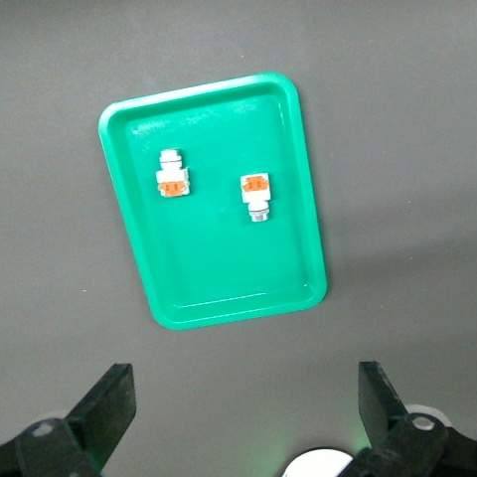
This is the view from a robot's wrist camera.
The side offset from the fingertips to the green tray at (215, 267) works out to 8 cm to the left.
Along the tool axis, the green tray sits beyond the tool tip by 42 cm.
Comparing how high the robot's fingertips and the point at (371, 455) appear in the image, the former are higher.
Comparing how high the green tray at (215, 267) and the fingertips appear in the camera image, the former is higher.
